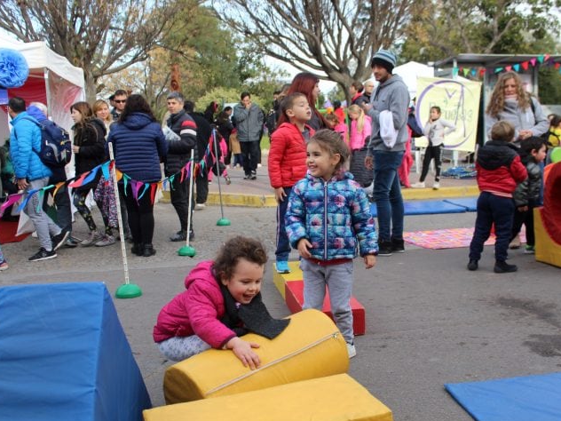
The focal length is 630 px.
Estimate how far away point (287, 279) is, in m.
5.711
